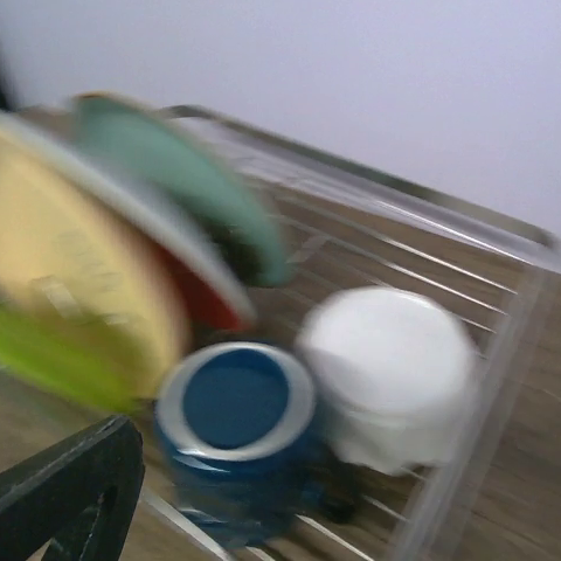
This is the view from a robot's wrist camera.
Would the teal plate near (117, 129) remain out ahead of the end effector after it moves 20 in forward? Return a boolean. false
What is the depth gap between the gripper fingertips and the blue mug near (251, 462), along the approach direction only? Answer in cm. about 8.0 cm
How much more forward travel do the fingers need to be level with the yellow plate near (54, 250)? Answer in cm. about 20.7 cm
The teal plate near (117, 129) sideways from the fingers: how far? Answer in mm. left by 162 mm
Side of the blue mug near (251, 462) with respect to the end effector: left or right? left
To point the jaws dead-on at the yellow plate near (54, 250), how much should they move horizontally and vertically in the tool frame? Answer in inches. left by 7.9 in, down by 1.5 in
